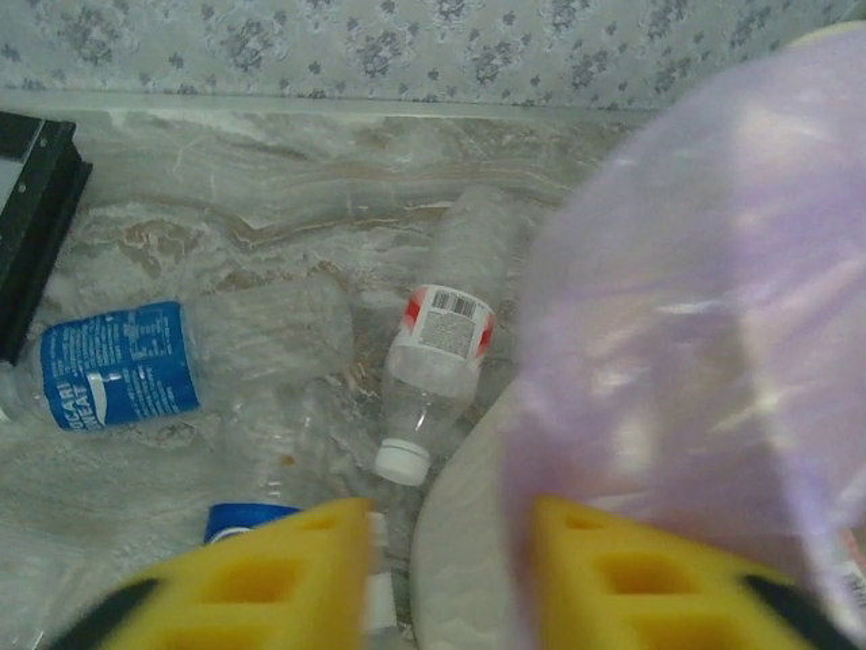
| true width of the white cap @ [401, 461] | 3.4 centimeters. |
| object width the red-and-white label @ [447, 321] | 5.8 centimeters. |
